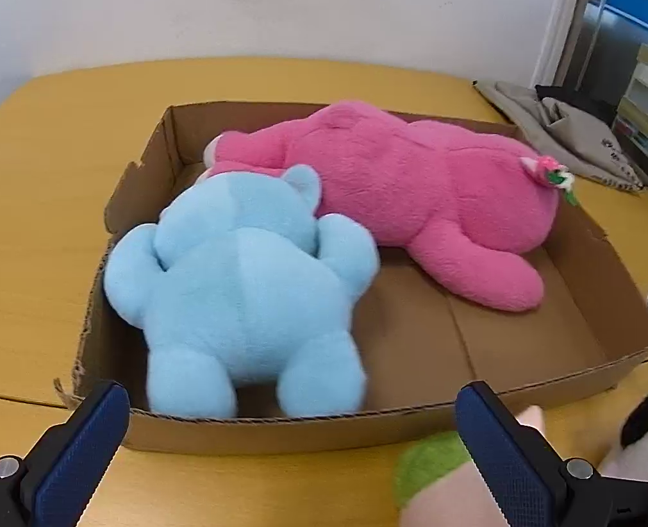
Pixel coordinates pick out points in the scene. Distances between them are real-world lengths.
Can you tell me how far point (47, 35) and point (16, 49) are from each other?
9.8 cm

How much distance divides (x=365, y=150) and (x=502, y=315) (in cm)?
19.8

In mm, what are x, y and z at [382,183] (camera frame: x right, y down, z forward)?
(49, -65, 318)

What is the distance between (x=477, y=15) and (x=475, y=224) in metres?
0.730

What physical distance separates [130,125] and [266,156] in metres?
0.303

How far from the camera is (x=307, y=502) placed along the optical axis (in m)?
0.218

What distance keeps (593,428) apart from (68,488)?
14.79 inches

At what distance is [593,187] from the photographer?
589 mm

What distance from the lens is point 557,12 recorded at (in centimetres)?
74.1

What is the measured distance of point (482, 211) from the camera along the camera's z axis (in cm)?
33.6

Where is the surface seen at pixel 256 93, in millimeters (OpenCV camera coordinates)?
(-112, -294, 630)

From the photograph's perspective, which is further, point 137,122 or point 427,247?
point 137,122

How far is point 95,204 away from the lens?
1.275 feet

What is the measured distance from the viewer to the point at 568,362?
12.45 inches

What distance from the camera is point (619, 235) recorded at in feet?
1.625

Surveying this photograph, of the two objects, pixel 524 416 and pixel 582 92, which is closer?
pixel 524 416

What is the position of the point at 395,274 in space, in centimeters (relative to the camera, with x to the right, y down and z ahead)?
(6.7, 1.0, 36.4)

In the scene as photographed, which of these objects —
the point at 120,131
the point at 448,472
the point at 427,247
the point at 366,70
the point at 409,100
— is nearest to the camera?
the point at 448,472

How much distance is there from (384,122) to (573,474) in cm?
32.2

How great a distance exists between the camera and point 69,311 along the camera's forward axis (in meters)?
0.290

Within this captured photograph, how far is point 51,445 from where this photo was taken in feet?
0.220

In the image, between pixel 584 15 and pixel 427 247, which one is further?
pixel 584 15

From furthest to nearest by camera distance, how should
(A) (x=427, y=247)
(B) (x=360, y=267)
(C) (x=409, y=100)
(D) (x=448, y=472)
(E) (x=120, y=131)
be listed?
1. (C) (x=409, y=100)
2. (E) (x=120, y=131)
3. (A) (x=427, y=247)
4. (B) (x=360, y=267)
5. (D) (x=448, y=472)
